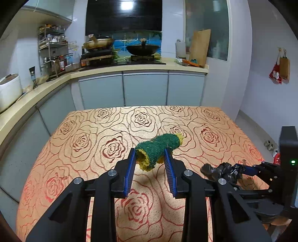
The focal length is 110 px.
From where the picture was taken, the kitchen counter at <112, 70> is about 765 millimetres away.
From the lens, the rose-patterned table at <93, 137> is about 284 millimetres away.
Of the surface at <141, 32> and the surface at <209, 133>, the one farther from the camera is the surface at <141, 32>.
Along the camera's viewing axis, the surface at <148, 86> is 890 millimetres out.
